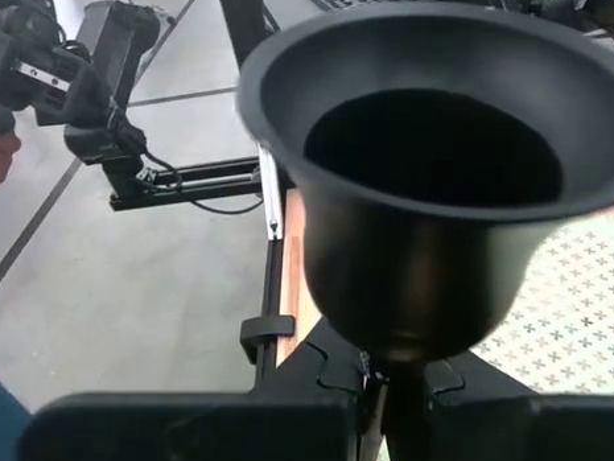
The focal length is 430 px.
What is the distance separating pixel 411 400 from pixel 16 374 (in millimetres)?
1806

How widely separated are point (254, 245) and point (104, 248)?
678 millimetres

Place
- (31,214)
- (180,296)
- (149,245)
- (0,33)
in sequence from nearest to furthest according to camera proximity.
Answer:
1. (0,33)
2. (180,296)
3. (149,245)
4. (31,214)

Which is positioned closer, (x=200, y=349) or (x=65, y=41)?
(x=65, y=41)

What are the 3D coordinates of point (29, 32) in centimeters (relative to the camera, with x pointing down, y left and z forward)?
(-20.2, 28.3, 44.8)

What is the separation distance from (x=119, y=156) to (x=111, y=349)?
1100mm

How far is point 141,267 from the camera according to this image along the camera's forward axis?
178.3 cm

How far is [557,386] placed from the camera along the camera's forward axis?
238mm

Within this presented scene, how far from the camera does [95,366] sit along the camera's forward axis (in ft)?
4.813

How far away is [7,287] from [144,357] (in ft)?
2.661

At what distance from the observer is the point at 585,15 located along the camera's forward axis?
1.373 feet

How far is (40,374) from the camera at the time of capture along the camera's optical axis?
58.12 inches

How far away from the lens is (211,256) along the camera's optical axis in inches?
69.58

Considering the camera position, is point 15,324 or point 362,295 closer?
point 362,295

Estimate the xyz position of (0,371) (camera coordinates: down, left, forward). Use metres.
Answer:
(0.488, 1.056, 1.513)

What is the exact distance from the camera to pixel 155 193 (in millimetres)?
676

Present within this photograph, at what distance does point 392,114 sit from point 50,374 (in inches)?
67.69

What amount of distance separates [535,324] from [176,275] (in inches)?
63.10

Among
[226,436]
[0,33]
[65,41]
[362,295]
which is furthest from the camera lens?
[65,41]

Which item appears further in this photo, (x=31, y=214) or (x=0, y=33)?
(x=31, y=214)

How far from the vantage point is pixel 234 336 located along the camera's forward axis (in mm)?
1471

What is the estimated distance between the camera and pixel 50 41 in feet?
1.539

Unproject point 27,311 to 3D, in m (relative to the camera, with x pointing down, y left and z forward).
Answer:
(0.314, 1.089, 1.705)
